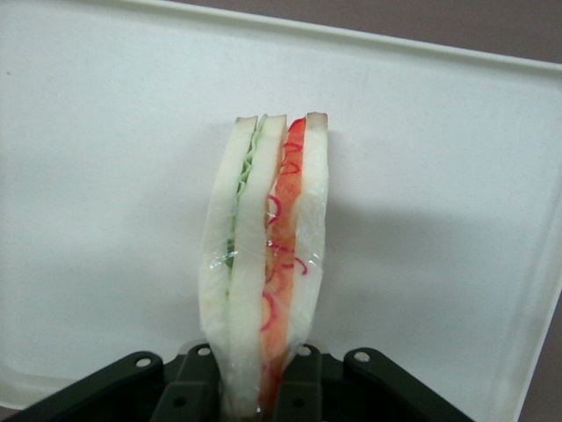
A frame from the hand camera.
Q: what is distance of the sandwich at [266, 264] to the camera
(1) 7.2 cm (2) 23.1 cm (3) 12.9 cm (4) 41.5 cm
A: 3
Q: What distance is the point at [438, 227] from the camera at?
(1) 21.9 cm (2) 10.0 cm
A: 1
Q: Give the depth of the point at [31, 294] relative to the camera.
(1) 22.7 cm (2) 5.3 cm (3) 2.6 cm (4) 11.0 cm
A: 1
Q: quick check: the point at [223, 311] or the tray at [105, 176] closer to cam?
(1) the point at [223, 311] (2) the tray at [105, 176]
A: 1
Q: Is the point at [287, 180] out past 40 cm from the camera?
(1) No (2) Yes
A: 1
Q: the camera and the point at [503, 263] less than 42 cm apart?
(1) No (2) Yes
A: 2
